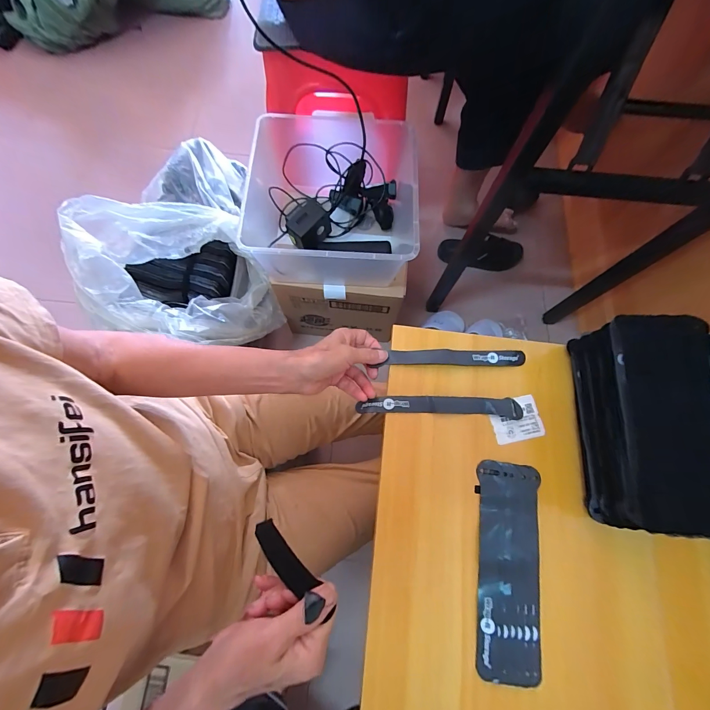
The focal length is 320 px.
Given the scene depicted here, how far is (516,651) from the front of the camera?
0.316 m

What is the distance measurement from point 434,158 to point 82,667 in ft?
5.352

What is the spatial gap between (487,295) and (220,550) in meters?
0.915

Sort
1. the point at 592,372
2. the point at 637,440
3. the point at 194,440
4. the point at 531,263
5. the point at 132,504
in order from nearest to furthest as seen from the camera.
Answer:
the point at 132,504 → the point at 637,440 → the point at 592,372 → the point at 194,440 → the point at 531,263

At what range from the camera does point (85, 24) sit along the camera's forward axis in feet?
3.985

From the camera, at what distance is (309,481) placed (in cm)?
51.6

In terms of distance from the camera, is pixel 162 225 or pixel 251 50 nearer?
pixel 162 225

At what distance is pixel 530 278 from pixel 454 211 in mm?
316

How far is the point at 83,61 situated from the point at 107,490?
79.38 inches

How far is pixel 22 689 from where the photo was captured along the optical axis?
0.164 metres

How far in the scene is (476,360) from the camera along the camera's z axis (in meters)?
0.395

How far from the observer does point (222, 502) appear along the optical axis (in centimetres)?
38.3

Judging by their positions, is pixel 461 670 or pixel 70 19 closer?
pixel 461 670

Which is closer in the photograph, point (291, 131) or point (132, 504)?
point (132, 504)

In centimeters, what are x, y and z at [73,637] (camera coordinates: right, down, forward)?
(-16.4, 16.4, 18.9)

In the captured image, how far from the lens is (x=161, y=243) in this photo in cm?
63.0

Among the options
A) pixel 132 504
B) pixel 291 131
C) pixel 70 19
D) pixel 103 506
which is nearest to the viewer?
pixel 103 506

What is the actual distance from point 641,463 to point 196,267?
2.587 ft

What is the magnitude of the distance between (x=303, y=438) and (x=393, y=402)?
0.203m

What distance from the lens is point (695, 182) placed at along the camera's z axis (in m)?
0.479

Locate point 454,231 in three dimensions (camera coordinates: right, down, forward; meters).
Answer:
(0.327, -0.405, 1.063)

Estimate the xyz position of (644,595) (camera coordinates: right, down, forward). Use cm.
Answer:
(31.3, 26.0, 35.2)

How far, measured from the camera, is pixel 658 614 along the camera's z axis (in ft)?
1.134
